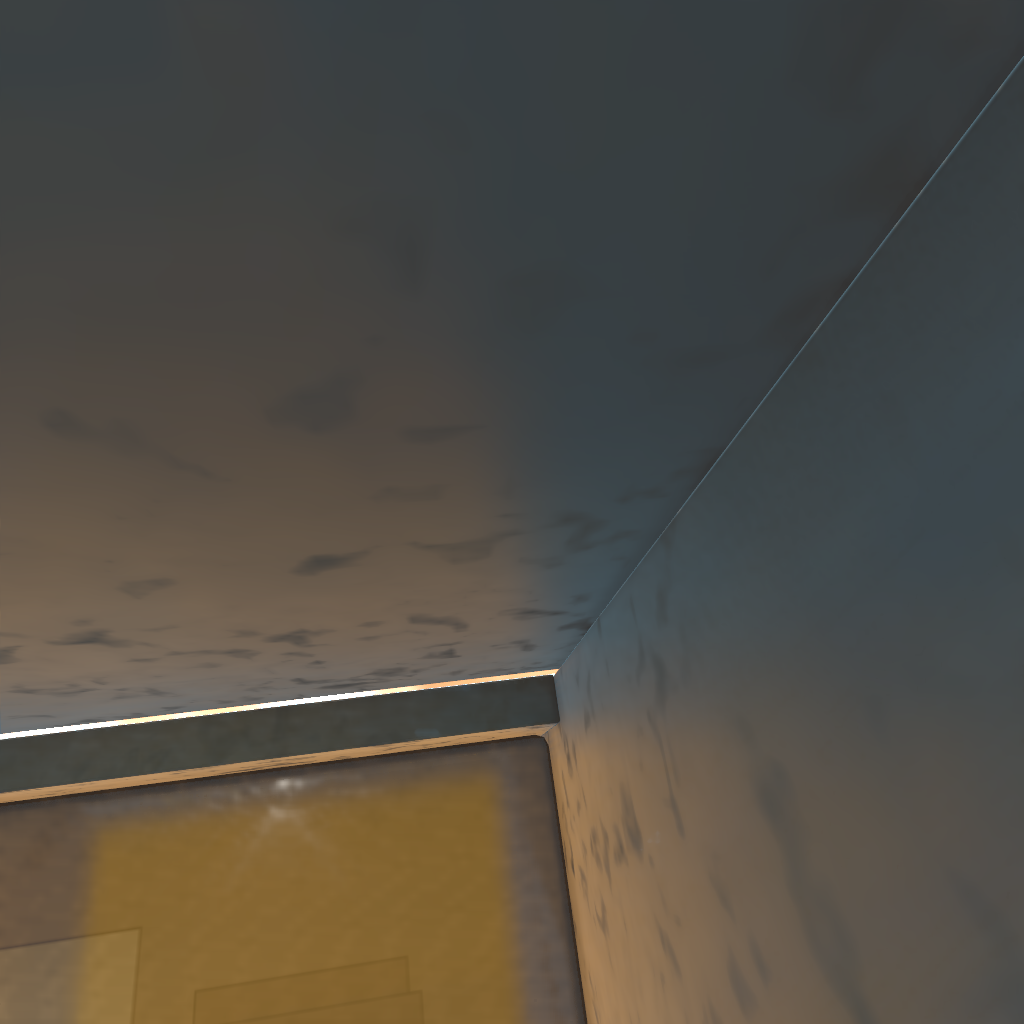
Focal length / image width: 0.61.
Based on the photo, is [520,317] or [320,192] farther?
[520,317]

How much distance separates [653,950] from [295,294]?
0.296m

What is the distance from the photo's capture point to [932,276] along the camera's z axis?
0.092m

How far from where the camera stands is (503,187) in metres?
0.087

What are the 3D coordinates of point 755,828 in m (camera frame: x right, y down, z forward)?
(0.063, 0.082, 0.165)

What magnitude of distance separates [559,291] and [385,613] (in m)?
0.198

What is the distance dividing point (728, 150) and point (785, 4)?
0.018 meters

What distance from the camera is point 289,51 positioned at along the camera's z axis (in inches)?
2.70

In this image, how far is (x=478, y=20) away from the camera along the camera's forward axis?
0.068m

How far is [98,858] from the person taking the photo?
471 mm

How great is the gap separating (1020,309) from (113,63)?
10.9cm

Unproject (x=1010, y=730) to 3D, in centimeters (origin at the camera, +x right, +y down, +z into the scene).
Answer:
(6.7, 3.0, 8.6)

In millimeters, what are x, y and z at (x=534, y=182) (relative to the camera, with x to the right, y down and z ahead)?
(3, -45, 87)

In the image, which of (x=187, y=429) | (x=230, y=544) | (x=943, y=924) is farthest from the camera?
(x=230, y=544)

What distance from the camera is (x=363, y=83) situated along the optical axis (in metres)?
0.073

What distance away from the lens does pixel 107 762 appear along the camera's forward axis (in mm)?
434

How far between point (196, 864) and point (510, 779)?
0.792 ft

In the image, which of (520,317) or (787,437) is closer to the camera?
(520,317)

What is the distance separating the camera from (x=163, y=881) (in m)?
0.468

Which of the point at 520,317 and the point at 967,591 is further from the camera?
the point at 520,317

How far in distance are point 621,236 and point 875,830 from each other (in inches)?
4.49

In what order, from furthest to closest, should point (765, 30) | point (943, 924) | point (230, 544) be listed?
point (230, 544)
point (943, 924)
point (765, 30)

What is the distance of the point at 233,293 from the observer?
3.89 inches
